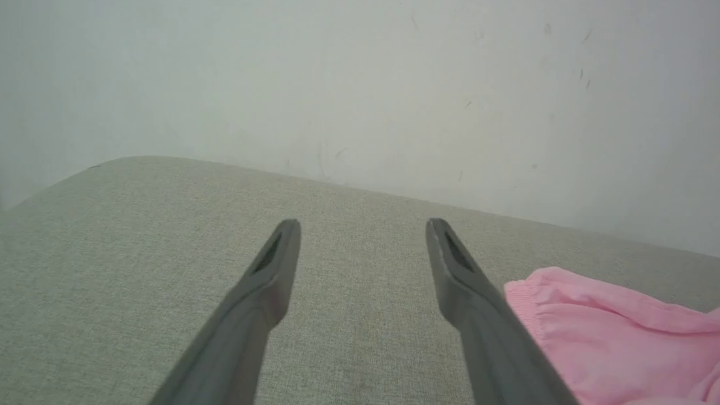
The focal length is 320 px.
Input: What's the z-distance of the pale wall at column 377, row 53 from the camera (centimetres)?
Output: About 49.2cm
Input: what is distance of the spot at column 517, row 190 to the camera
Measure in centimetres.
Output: About 59.3cm
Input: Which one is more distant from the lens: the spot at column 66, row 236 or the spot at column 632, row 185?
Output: The spot at column 632, row 185
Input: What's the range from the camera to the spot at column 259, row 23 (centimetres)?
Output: About 48.4cm
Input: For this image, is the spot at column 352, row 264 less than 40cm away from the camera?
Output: Yes
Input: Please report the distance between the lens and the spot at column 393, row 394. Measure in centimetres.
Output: About 20.1cm
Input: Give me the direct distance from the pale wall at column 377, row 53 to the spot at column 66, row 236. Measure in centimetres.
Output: About 43.9cm
